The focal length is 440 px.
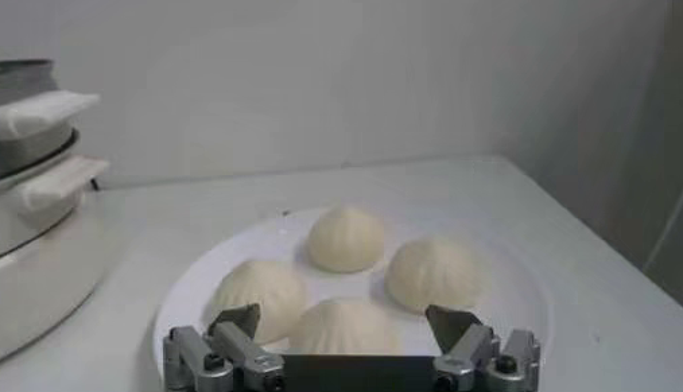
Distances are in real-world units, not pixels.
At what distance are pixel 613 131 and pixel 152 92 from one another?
29.13 inches

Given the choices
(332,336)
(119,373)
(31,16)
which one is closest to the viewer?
(332,336)

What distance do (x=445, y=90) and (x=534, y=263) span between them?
334 millimetres

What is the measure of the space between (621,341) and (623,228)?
570 millimetres

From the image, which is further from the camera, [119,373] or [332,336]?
[119,373]

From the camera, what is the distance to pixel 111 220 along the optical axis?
59.3 cm

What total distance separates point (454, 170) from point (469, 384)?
1.874 ft

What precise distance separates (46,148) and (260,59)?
35.2 centimetres

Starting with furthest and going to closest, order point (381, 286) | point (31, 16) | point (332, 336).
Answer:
point (31, 16) → point (381, 286) → point (332, 336)

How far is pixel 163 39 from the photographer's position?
0.629 m

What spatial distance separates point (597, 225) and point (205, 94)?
72.4cm

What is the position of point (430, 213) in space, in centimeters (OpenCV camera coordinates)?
(11.1, 2.2, 55.9)

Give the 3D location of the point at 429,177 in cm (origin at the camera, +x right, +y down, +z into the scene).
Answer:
(13.2, -2.8, 67.4)

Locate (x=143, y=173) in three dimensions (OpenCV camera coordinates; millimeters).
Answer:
(-325, -37, 711)

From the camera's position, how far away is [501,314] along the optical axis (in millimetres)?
355

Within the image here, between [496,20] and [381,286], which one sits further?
[496,20]

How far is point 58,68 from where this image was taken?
0.634m

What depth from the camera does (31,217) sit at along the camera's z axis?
1.161 feet

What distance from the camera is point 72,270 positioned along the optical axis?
396mm

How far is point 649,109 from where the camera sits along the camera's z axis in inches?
28.80

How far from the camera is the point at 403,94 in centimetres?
69.0

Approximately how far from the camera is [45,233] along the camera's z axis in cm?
37.2

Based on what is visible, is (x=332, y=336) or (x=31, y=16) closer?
(x=332, y=336)
